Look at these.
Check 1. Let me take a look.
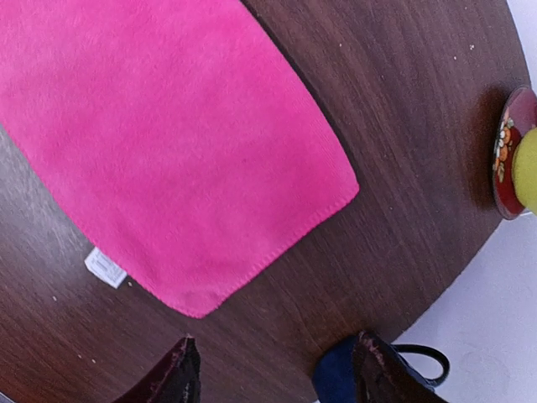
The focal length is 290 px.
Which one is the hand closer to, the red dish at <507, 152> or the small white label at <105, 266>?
That's the small white label.
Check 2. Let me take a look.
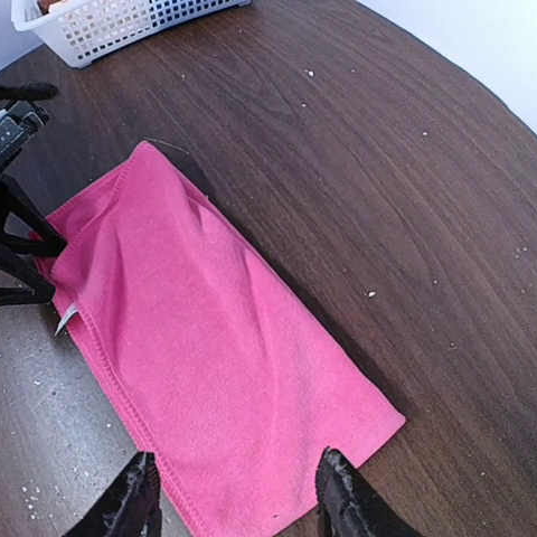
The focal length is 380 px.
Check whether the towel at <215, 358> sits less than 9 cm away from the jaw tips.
No
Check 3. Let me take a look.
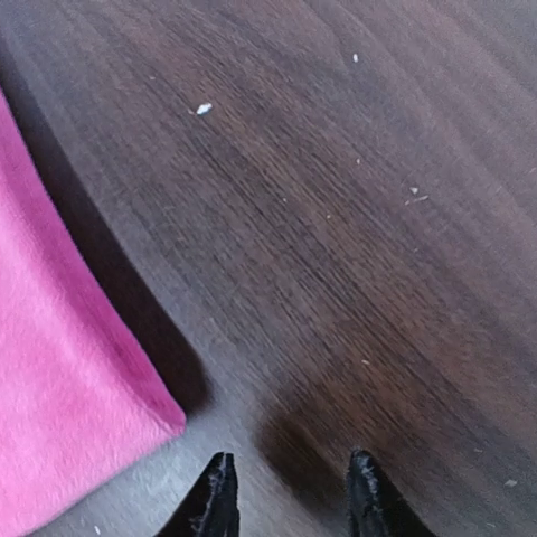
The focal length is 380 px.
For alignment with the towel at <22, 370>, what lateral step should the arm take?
8.8 cm left, more or less.
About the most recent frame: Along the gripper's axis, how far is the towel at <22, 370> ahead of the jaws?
Estimated 1.5 cm.
